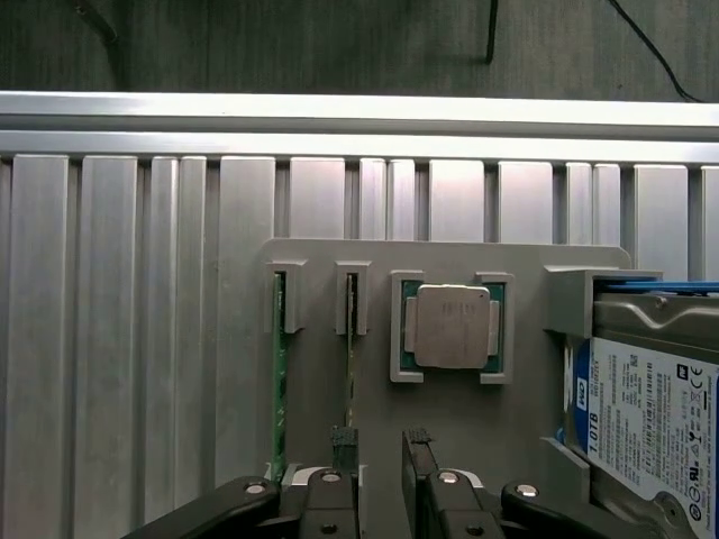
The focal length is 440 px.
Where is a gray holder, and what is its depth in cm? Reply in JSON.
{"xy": [449, 427], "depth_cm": 24.3}
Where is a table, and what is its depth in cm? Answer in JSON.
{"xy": [114, 338], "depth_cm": 25.0}
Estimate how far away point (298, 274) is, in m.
0.229
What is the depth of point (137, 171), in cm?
25.5
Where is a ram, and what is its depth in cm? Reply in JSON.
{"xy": [351, 372], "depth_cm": 22.5}
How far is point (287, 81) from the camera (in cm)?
110.7
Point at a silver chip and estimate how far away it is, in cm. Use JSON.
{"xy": [452, 326], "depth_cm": 23.0}
